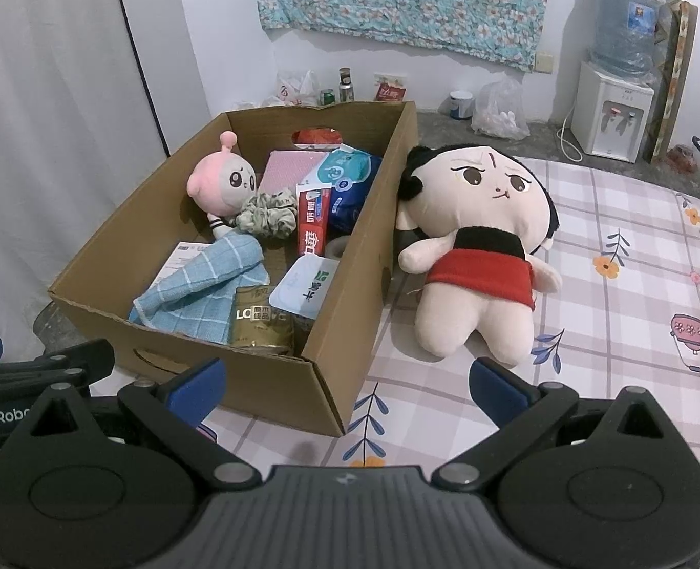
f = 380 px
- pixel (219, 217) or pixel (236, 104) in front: Pixel (219, 217)
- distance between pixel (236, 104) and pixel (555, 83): 1404 mm
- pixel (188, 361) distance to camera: 265 mm
